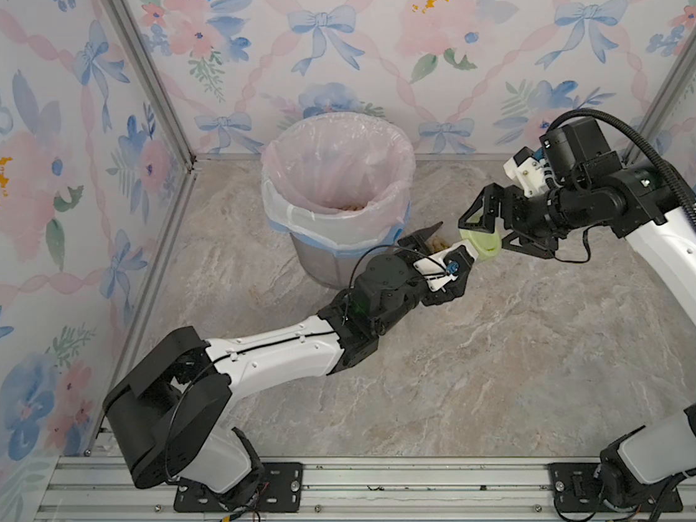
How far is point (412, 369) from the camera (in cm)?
88.3
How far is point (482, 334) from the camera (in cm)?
92.9
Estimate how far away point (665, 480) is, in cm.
62.5
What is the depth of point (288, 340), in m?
0.546
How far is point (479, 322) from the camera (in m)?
0.947
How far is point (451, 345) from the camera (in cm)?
91.5
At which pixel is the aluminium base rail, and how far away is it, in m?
(505, 509), 0.755 m
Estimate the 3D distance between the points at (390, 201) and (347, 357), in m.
0.273
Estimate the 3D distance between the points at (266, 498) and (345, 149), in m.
0.621
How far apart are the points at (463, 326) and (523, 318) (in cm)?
12.6
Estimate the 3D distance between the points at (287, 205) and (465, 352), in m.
0.450
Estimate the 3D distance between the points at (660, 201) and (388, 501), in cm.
61.9
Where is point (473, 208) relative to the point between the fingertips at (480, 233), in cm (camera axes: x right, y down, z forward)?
-2.0, -3.9, -5.0
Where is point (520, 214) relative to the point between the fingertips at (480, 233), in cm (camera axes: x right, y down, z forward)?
3.5, -3.1, -9.2
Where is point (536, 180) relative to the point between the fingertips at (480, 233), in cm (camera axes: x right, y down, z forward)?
6.9, -7.9, -5.3
